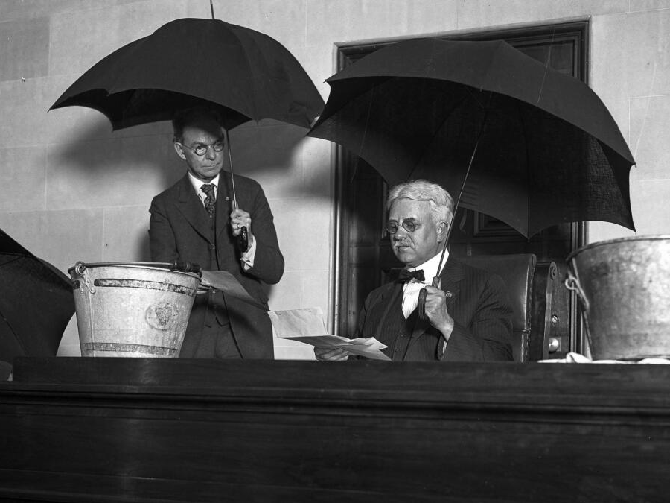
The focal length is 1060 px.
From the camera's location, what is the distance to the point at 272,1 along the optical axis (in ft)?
16.3

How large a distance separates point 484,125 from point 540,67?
62cm

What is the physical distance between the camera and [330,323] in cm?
466

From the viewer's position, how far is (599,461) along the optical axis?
1988 millimetres

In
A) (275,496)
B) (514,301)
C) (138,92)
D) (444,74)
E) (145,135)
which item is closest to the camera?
(275,496)

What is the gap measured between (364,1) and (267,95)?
4.29 feet

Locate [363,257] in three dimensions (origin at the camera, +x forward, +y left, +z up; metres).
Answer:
(4.72, -0.13, -0.03)

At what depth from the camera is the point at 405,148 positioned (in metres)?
3.87

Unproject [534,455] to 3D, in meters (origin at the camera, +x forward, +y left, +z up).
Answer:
(2.04, -0.38, -0.39)

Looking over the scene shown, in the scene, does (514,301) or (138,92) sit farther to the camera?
(138,92)

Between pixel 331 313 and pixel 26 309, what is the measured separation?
132 cm

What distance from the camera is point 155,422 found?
2361 millimetres

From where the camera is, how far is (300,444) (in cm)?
222

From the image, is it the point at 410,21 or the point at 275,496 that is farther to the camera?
the point at 410,21

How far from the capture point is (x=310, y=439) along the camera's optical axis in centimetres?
221

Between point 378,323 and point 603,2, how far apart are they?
5.71ft

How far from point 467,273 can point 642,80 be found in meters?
1.31

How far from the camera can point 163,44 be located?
3.73m

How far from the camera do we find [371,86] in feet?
12.2

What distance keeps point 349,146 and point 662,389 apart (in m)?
1.99

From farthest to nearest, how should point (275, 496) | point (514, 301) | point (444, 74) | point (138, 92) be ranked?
point (138, 92) > point (514, 301) > point (444, 74) > point (275, 496)

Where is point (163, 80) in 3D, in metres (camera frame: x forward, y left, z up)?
(3.57, 0.58, 0.58)
